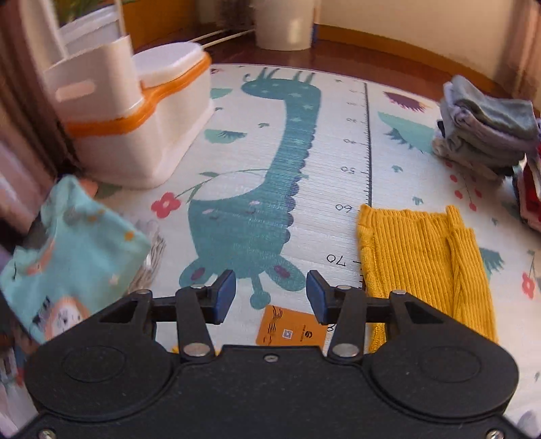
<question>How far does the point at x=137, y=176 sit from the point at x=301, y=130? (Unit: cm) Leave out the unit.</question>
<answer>37.4</answer>
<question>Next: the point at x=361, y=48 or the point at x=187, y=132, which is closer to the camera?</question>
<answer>point at x=187, y=132</answer>
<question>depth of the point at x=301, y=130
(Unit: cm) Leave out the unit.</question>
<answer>56.2</answer>
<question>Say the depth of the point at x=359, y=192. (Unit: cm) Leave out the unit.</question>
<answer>44.7</answer>
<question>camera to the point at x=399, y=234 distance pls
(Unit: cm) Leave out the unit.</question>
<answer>37.5</answer>
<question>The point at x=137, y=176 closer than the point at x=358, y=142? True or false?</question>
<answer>true</answer>
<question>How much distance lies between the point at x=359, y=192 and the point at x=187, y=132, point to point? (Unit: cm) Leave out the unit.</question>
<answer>39.4</answer>
